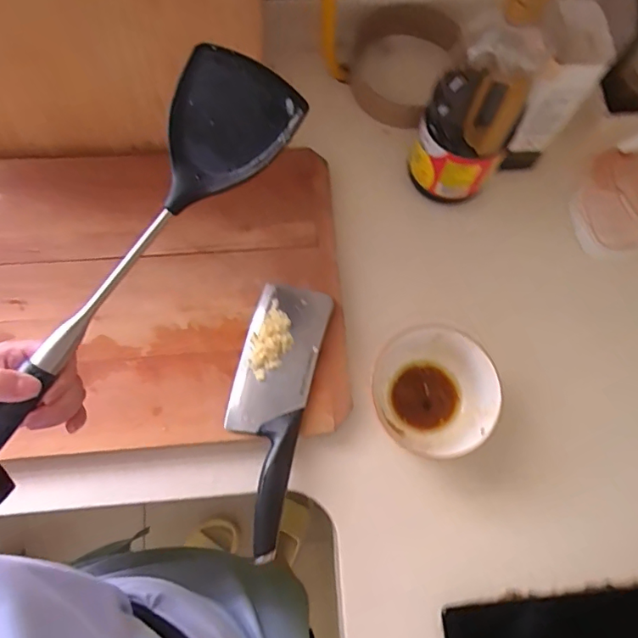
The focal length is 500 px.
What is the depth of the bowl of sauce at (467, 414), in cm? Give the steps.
Opposite edges: (437, 324), (437, 459)
Actual size ≈ 14.1 cm
Size in the image = 459 - 324 = 135 px
Distance from the camera = focal length * actual size / size in the image = 500 * 14.1 / 135 = 52.2 cm
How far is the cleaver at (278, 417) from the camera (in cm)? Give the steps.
Opposite edges: (318, 292), (255, 563)
Actual size ≈ 28.2 cm
Size in the image = sqrt((318 - 255)^2 + (563 - 292)^2) = 278 px
Distance from the camera = focal length * actual size / size in the image = 500 * 28.2 / 278 = 50.7 cm
